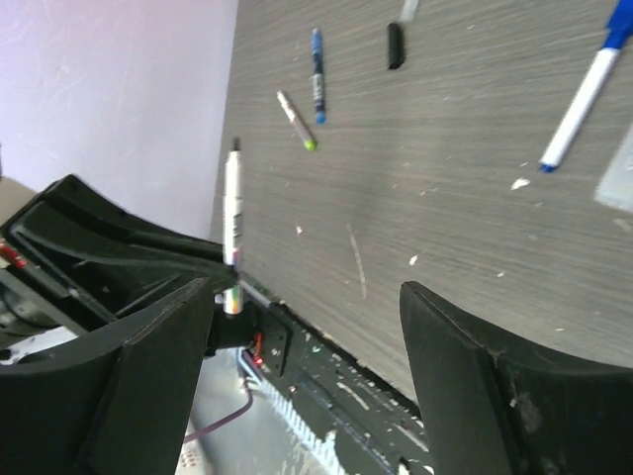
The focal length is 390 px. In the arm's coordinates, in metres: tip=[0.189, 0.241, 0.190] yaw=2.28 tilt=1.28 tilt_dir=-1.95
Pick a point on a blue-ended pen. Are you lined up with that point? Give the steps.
Blue-ended pen: at (317, 42)
Going straight down, the gripper lands at: (540, 290)
Error right in the picture ~ -0.224 m
Error up in the picture ~ 0.296 m
Picture right, in the arm's axes = (cos(yaw), sin(yaw)) = (cos(2.28), sin(2.28)) = (-0.651, 0.759)
Picture up, in the arm's axes = (-sin(yaw), cos(yaw)) = (-0.759, -0.651)
Move = error right * picture right + error up * picture up = -0.224 * (-0.651, 0.759) + 0.296 * (-0.759, -0.651) = (-0.079, -0.363) m
New position = tip + move = (0.189, 0.241) + (-0.079, -0.363) = (0.110, -0.122) m
Distance to move = sqrt((-0.079)**2 + (-0.363)**2) = 0.371 m
Lined up (within 0.02 m)? 0.371 >= 0.02, so no
